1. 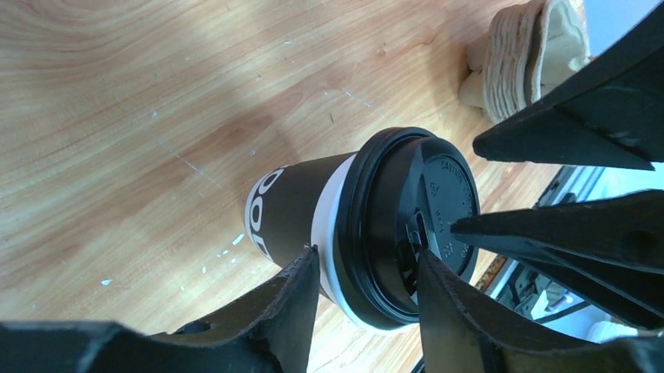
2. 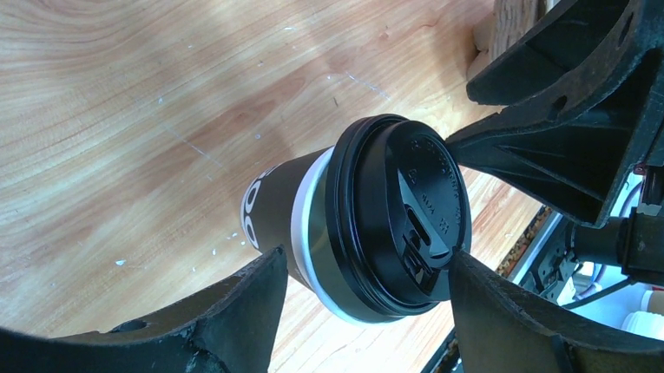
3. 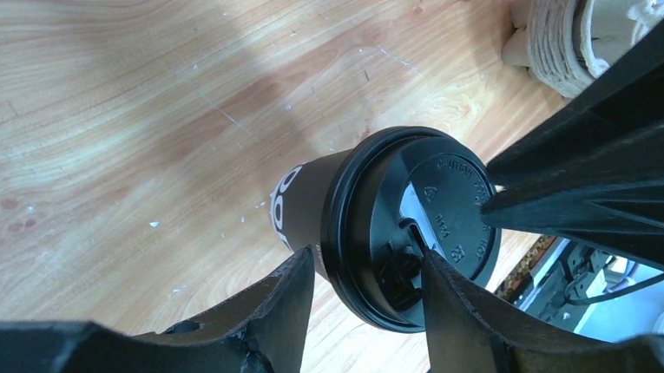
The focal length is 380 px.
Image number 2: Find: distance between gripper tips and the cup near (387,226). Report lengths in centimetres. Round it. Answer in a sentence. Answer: The distance separating the cup near (387,226) from the fingertips is 2 centimetres.
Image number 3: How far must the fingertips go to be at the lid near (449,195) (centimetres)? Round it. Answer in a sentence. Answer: The distance separating the lid near (449,195) from the fingertips is 4 centimetres.
